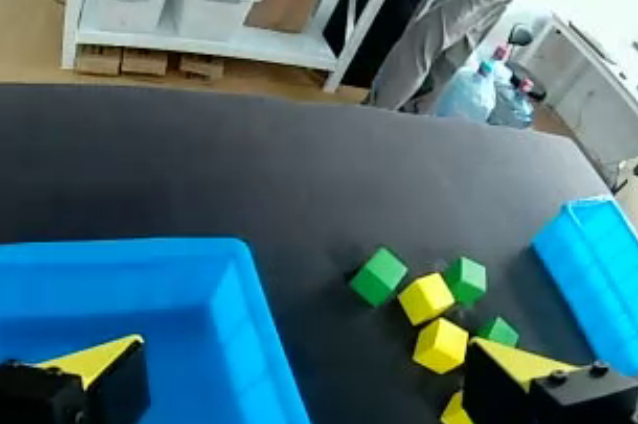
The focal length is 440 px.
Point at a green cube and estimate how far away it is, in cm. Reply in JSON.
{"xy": [379, 274], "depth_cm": 33.5}
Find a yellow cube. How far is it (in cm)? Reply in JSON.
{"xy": [440, 351], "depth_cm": 30.8}
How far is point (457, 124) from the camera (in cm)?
62.5
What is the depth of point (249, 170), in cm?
39.3
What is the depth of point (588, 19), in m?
2.666
